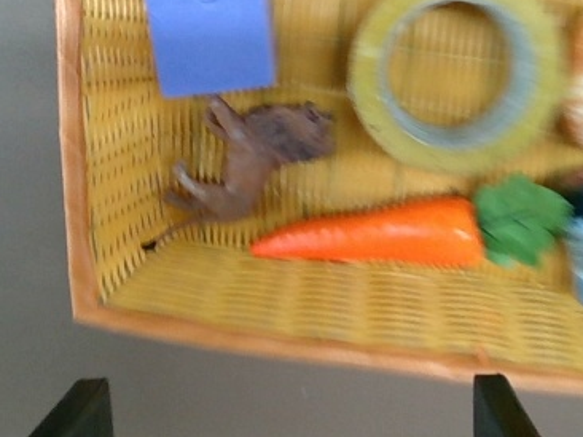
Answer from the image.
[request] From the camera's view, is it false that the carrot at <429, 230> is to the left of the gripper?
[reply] yes
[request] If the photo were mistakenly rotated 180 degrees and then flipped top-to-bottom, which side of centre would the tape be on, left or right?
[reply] left
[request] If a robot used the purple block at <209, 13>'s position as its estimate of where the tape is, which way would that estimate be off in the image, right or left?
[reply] left
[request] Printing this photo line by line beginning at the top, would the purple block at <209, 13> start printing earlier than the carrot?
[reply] yes
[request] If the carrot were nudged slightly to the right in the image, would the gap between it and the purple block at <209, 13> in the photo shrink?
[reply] no
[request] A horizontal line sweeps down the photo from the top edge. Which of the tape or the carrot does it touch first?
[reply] the tape
